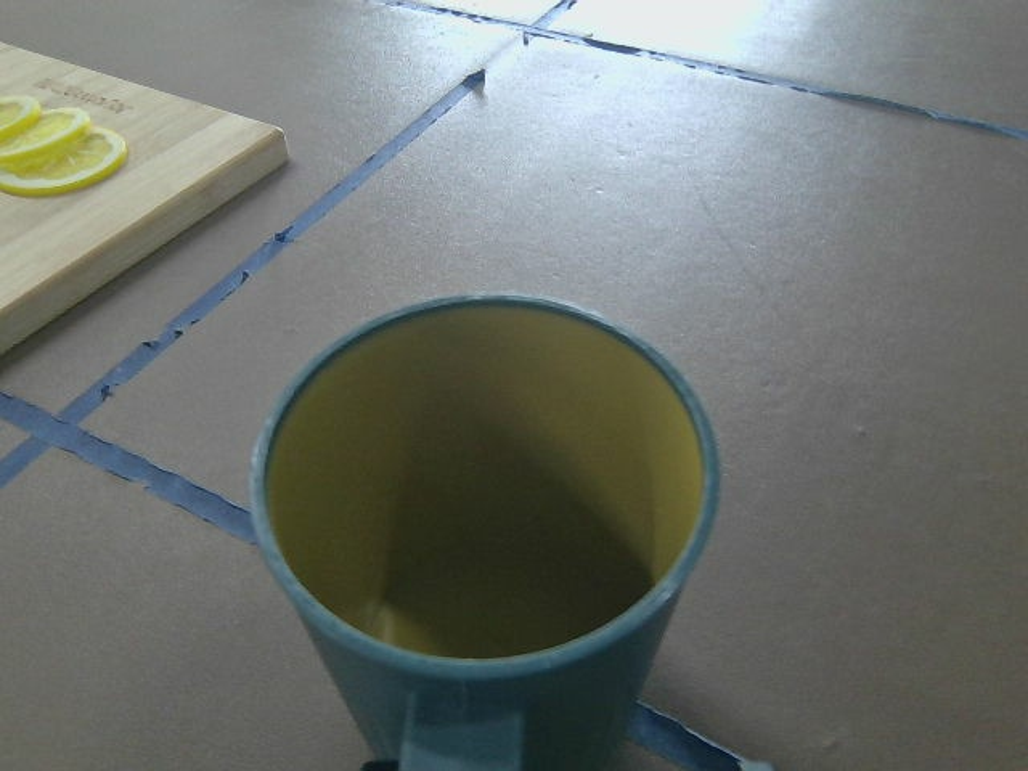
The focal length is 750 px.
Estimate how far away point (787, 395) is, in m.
0.273
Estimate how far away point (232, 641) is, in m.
0.207
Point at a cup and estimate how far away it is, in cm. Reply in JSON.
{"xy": [473, 611], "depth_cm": 20.8}
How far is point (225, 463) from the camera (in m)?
0.250
